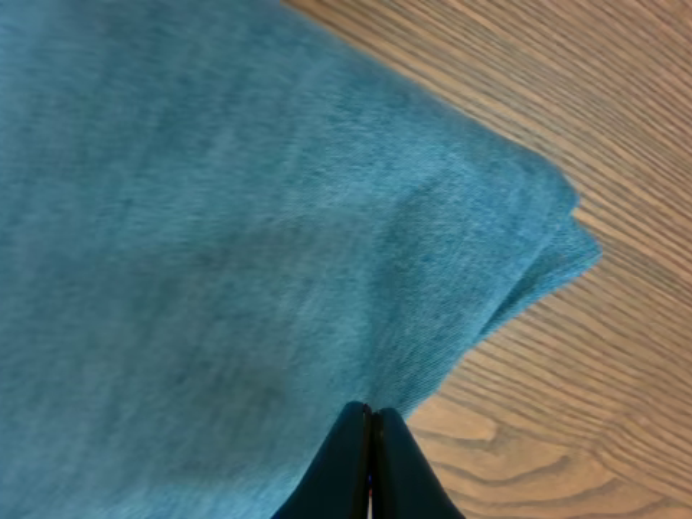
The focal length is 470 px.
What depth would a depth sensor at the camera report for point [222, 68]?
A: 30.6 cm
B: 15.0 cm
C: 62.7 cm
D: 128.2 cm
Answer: B
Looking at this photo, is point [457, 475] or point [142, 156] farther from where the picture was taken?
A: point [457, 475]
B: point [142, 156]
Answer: A
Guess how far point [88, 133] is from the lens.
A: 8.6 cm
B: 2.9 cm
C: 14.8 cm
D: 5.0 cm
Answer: C
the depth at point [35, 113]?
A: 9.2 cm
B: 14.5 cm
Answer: B
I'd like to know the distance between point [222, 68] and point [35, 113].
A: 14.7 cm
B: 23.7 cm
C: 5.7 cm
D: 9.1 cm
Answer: C
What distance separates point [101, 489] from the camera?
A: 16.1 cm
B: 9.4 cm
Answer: A
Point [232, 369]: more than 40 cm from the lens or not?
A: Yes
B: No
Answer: B
